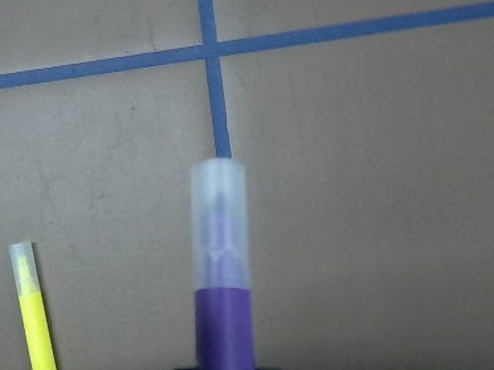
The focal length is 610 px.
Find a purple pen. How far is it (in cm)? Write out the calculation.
Location: (219, 204)
Opposite edges: (197, 329), (251, 326)
Size in the image = sqrt((251 - 197)^2 + (329 - 326)^2) = 54 px
True size: about 1.4 cm
Depth = focal length * true size / size in the image = 610 * 1.4 / 54 = 15.8 cm
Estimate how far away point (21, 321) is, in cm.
42.0
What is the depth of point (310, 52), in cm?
40.0
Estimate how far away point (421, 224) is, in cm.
38.3
